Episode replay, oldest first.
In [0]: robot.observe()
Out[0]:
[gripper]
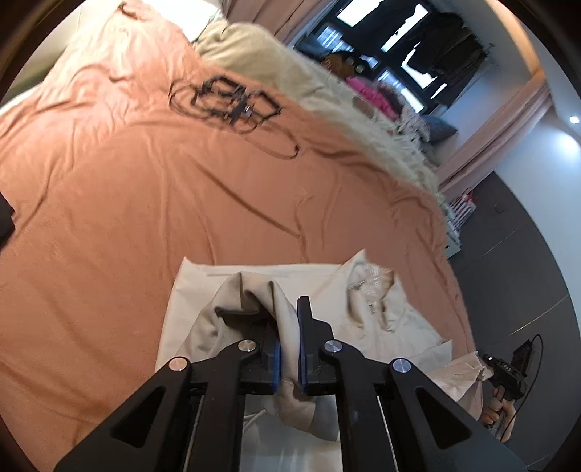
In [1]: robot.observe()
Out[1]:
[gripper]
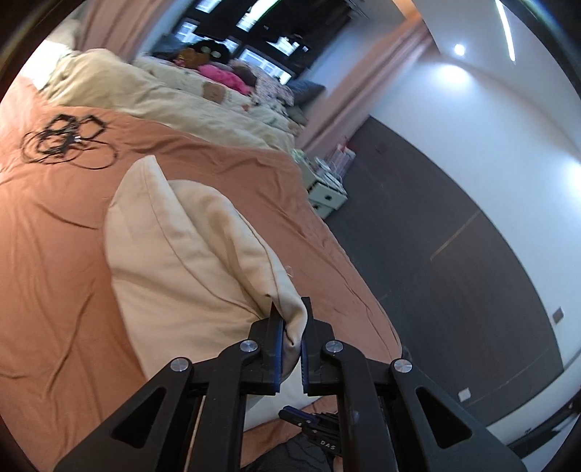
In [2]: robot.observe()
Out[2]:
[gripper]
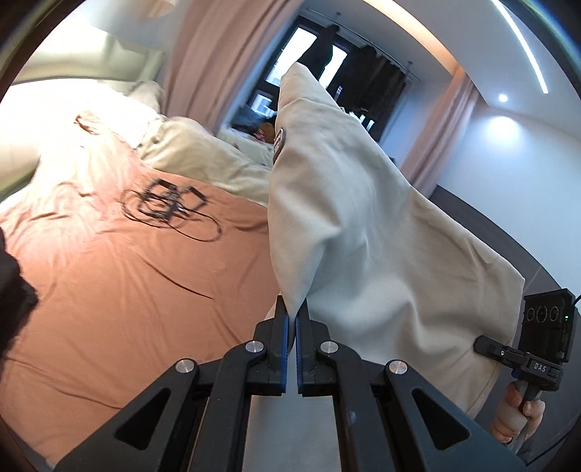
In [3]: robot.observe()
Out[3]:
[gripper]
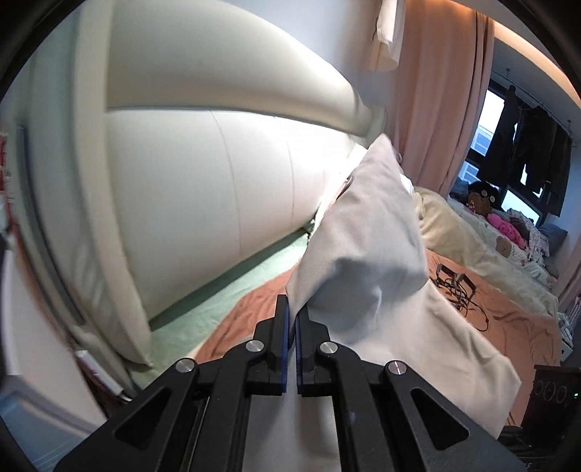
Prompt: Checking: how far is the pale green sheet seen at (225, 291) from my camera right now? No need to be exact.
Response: It's about 51 centimeters away.

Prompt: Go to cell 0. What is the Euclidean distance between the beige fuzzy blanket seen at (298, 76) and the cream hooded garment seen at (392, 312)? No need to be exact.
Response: It comes to 93 centimeters.

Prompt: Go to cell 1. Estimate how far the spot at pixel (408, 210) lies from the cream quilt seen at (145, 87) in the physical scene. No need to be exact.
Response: Roughly 186 centimeters in a straight line.

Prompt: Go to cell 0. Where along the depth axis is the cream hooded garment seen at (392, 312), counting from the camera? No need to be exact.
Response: 40 centimeters from the camera.

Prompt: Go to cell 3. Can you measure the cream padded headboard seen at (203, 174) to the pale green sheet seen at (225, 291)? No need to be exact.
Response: Straight line: 28 centimeters.

